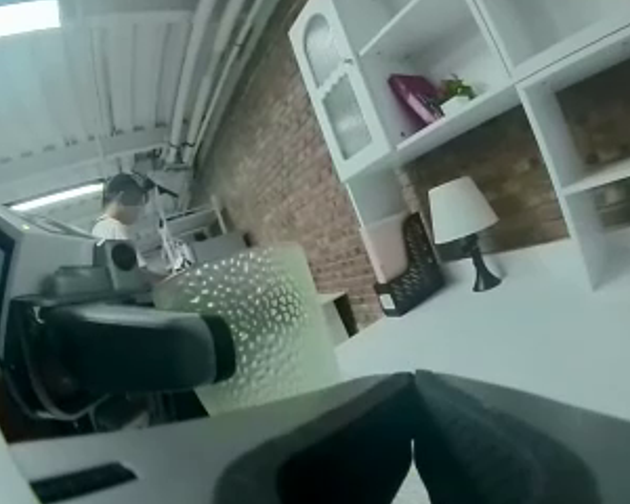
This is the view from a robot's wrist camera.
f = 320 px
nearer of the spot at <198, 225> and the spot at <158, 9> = spot at <158, 9>
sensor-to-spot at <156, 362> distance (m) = 0.10
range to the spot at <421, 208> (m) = 1.25
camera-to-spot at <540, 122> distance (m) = 0.50
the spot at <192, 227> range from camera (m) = 3.68
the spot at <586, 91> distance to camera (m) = 0.57
